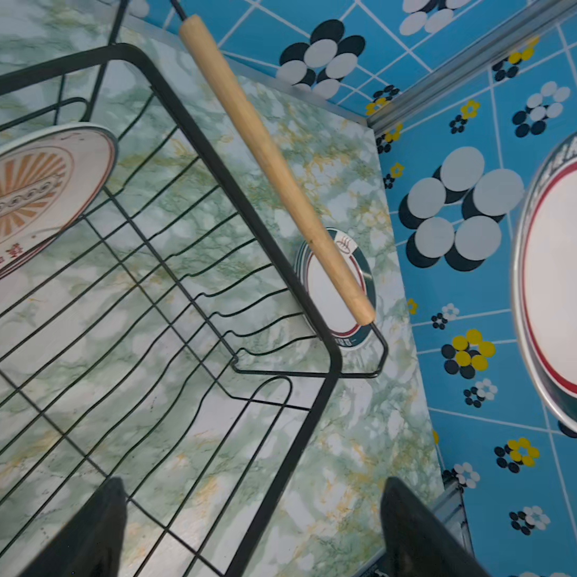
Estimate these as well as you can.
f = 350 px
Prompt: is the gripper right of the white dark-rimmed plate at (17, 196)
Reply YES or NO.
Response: YES

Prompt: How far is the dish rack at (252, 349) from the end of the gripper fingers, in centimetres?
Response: about 37 cm

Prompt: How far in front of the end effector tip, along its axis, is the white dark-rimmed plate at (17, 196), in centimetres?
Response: about 19 cm

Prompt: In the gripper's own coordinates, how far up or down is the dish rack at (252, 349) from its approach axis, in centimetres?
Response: down 18 cm

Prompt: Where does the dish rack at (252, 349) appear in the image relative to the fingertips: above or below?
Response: above

